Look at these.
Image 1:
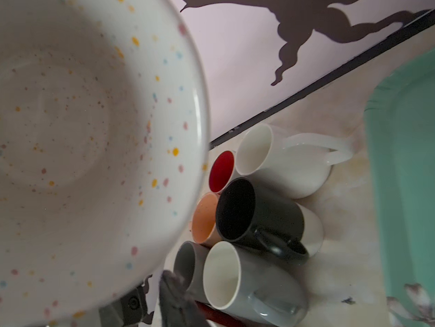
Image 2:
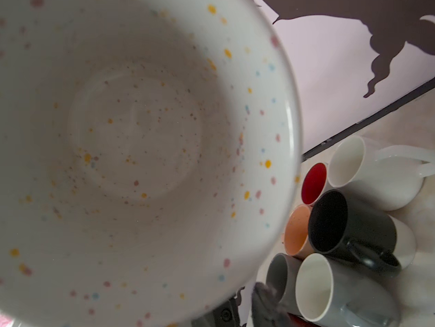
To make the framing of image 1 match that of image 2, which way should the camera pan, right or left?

Left.

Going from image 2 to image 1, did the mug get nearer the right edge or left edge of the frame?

Left edge.

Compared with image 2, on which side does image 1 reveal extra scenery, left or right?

Right.

